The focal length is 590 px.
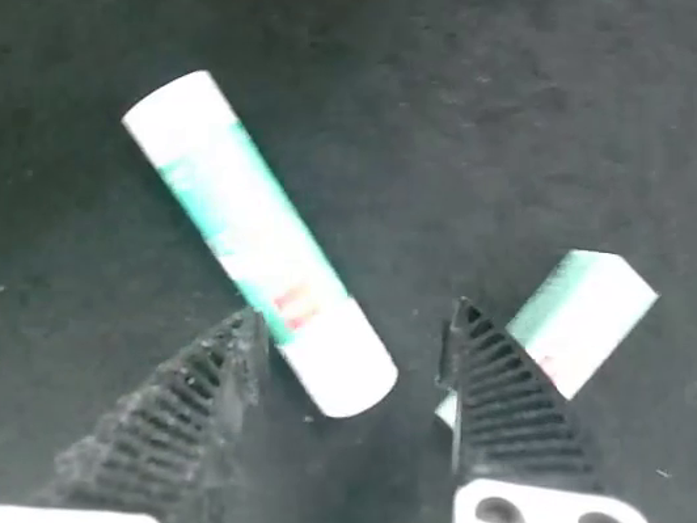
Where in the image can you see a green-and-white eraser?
(582, 311)

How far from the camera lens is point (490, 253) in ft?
0.51

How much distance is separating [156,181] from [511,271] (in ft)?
0.30

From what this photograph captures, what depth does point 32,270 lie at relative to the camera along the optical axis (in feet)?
0.43

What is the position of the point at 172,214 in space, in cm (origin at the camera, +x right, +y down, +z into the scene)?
(-4.1, -1.1, 13.8)

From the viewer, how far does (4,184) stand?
12.9 cm

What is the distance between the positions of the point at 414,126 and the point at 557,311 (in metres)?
0.06

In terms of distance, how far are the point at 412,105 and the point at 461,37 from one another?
0.070 feet

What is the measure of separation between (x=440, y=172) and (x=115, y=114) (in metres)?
0.08

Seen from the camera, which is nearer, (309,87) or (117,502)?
(117,502)

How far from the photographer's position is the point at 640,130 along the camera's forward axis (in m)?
0.16

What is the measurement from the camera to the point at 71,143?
0.13 meters

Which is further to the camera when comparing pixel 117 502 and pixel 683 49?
pixel 683 49

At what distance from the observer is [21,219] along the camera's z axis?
0.429 feet

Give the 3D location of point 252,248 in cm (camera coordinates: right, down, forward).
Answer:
(-2.2, -0.3, 13.1)

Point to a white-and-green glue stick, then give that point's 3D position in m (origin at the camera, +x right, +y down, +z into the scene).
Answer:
(254, 248), at (-0.021, -0.003, 0.131)

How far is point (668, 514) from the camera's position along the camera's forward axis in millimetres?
178

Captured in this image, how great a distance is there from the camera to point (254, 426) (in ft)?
0.49

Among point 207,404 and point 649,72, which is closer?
point 207,404
